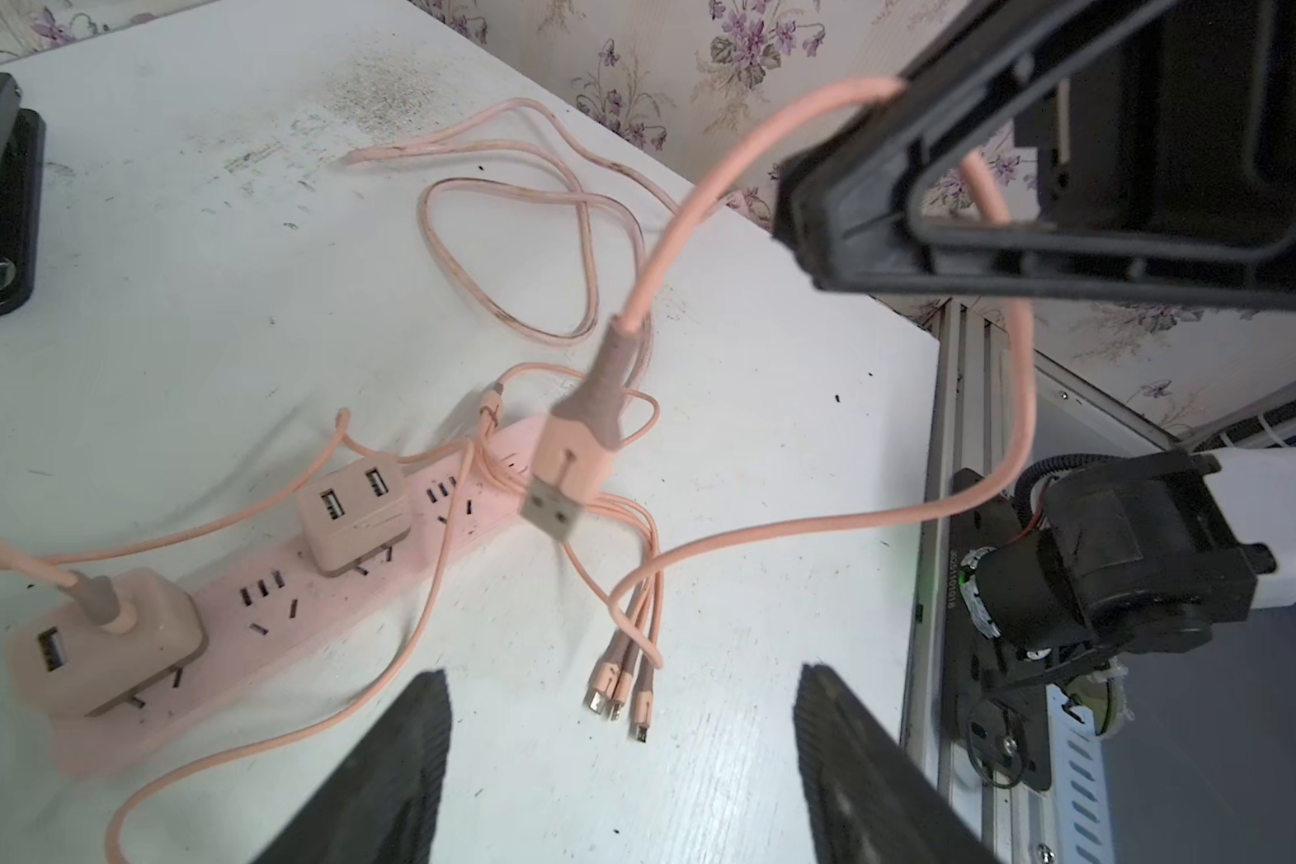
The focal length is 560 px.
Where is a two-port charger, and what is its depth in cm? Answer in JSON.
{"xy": [352, 518], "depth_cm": 22.4}
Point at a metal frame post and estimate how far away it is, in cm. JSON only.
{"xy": [953, 423], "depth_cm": 49.5}
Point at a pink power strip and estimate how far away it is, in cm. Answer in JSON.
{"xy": [249, 621], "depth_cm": 23.2}
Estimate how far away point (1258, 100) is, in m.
0.076
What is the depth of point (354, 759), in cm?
7.3
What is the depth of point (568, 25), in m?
0.595
